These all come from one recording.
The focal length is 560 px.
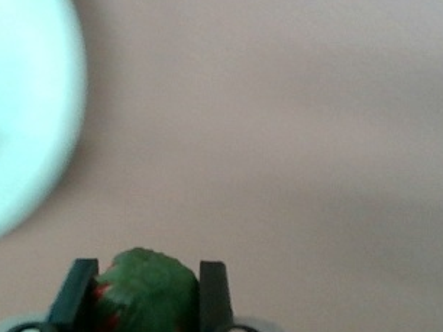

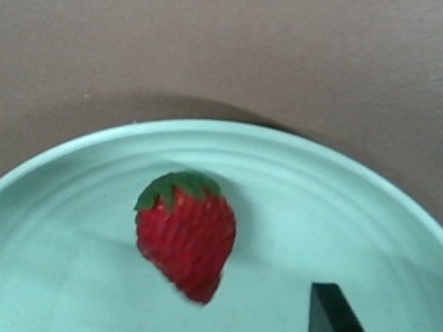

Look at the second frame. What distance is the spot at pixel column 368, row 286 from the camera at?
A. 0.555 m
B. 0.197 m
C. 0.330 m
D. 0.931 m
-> B. 0.197 m
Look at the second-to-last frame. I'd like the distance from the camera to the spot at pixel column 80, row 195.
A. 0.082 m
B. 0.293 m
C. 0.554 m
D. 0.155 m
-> B. 0.293 m
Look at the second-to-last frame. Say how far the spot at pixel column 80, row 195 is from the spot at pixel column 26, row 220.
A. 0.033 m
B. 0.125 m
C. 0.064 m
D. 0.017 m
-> A. 0.033 m
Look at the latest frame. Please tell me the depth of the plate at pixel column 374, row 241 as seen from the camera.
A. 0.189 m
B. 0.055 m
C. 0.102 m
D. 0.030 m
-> A. 0.189 m
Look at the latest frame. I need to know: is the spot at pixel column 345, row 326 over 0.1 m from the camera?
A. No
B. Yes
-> B. Yes
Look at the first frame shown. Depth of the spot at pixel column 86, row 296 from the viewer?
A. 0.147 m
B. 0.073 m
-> A. 0.147 m
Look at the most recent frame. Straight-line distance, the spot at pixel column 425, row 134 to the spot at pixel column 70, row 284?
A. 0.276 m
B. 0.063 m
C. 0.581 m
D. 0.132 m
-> D. 0.132 m
